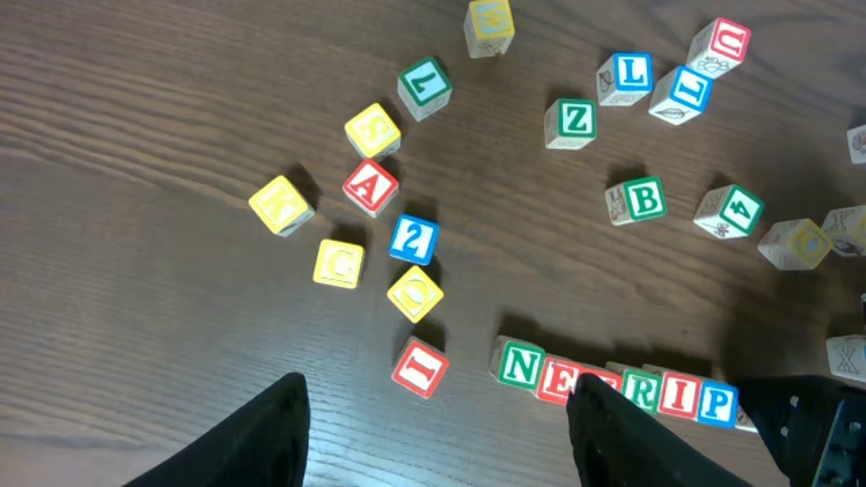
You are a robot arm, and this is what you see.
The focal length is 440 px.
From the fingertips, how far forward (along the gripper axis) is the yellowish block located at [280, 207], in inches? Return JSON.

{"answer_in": 8.3}

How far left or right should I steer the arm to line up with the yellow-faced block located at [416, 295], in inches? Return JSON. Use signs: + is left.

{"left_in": 0.5}

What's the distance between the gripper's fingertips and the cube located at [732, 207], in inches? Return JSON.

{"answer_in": 13.3}

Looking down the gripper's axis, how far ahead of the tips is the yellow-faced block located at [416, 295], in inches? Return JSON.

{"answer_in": 7.4}

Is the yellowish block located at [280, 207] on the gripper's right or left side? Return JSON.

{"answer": "left"}

